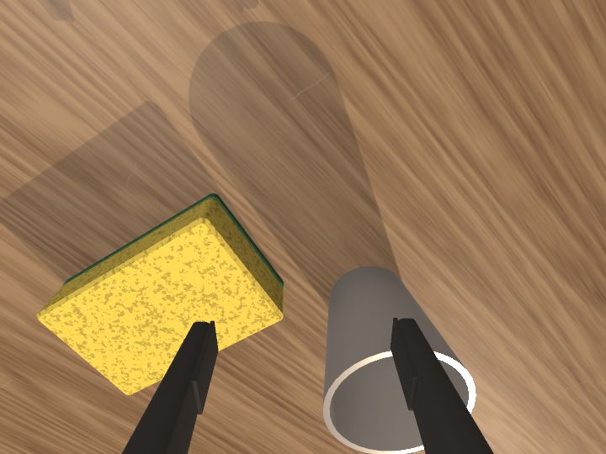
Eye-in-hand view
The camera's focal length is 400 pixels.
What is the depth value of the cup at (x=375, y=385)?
Measured from the camera, the cup at (x=375, y=385) is 8.6 inches away.

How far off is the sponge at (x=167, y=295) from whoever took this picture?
The sponge at (x=167, y=295) sits 7.9 inches from the camera.

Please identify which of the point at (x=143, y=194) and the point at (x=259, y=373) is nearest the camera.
Checking the point at (x=143, y=194) against the point at (x=259, y=373), the one with less depth is the point at (x=143, y=194).

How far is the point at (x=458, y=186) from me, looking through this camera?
Relative to the camera, the point at (x=458, y=186) sits at a depth of 8.5 inches.

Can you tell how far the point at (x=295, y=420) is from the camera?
Along the camera's viewing axis, the point at (x=295, y=420) is 11.6 inches out.

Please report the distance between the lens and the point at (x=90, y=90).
In camera coordinates, the point at (x=90, y=90) has a depth of 7.3 inches.

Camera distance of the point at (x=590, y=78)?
Along the camera's viewing axis, the point at (x=590, y=78) is 7.6 inches out.

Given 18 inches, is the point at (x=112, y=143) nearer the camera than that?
Yep.

